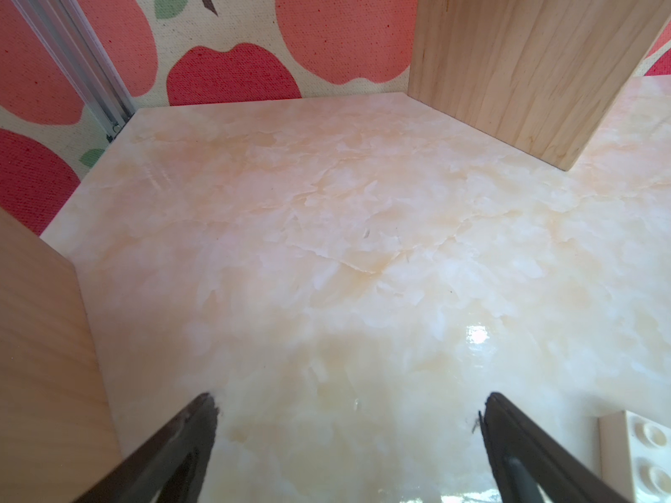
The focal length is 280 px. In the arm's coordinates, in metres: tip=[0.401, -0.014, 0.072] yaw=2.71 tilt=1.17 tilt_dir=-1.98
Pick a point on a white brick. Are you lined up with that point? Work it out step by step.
White brick: at (660, 461)
Where the gripper would land if lowered vertically: (356, 437)
Offset right in the picture ≈ 0.129 m
Offset up in the picture ≈ -0.011 m
Picture right, in the arm's axes = (cos(yaw), sin(yaw)) = (cos(2.71), sin(2.71)) = (-0.908, 0.418)
Picture up, in the arm's axes = (-sin(yaw), cos(yaw)) = (-0.418, -0.908)
Move = offset right × picture right + offset up × picture up = 0.129 × (-0.908, 0.418) + (-0.011) × (-0.418, -0.908) = (-0.113, 0.064) m
New position = tip + move = (0.401, -0.014) + (-0.113, 0.064) = (0.288, 0.050) m
Distance to move = √((-0.113)² + 0.064²) = 0.130 m
Lined up (within 0.02 m)? 0.130 ≥ 0.02, so no
